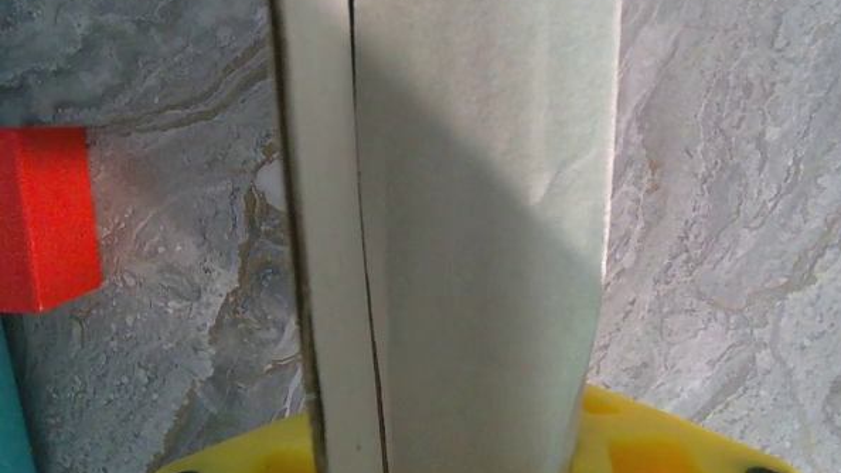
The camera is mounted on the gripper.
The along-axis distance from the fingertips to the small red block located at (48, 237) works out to 8.9cm.
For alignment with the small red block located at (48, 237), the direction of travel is left.
